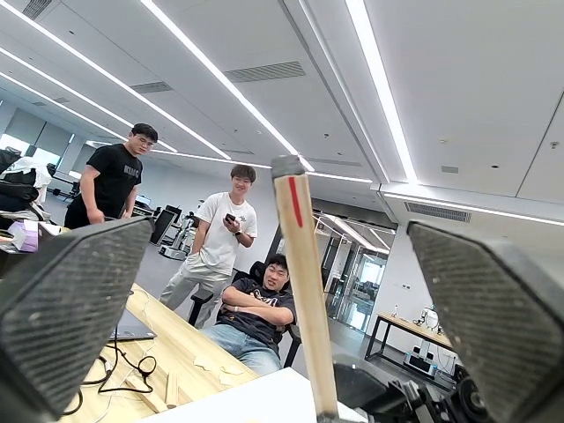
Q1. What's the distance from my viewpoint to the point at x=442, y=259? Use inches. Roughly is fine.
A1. 3 inches.

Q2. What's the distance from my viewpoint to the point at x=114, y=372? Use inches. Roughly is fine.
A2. 25 inches.

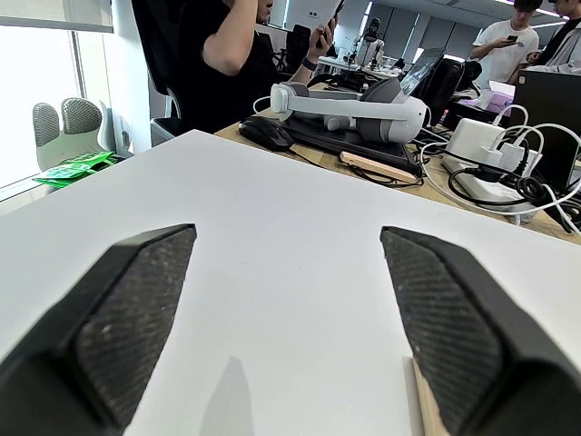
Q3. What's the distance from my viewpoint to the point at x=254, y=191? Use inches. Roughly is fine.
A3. 13 inches.

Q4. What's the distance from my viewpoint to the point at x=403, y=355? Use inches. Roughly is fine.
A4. 7 inches.

